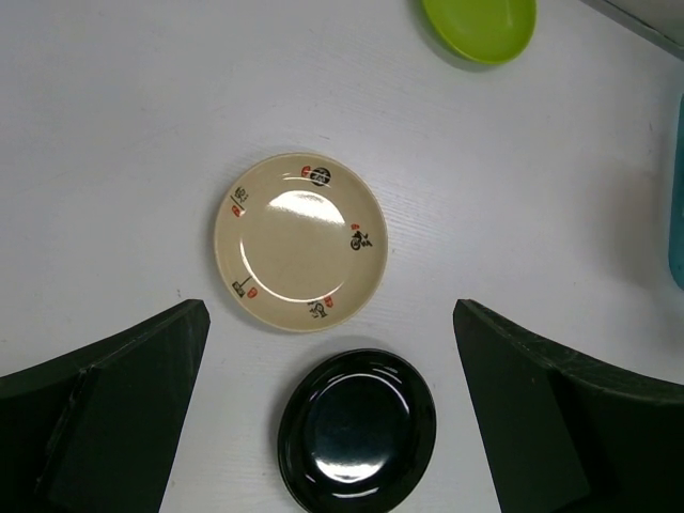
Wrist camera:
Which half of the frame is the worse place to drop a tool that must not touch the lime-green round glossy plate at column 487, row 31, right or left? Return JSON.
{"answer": "right"}
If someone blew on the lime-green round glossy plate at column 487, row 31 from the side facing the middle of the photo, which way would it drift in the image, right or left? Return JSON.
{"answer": "right"}
